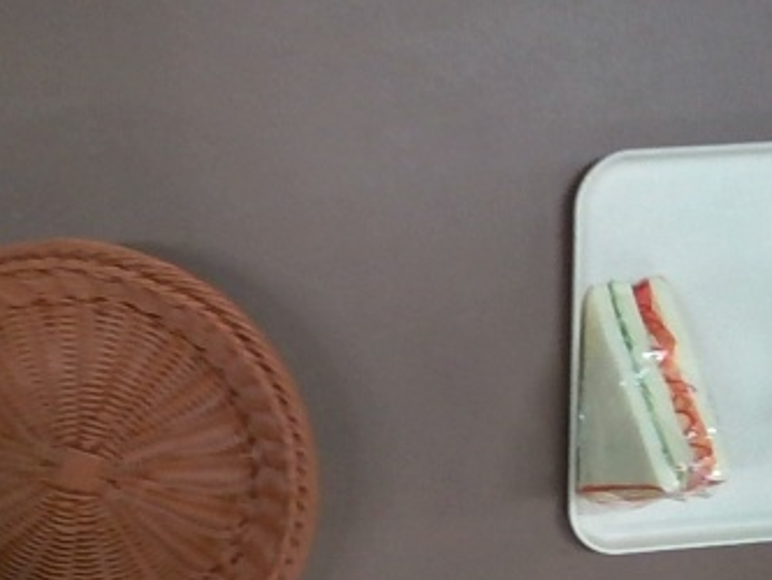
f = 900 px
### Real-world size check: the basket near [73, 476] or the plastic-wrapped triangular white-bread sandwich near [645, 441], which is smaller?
the plastic-wrapped triangular white-bread sandwich

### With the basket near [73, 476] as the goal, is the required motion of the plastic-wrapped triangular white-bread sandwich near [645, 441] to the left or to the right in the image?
left

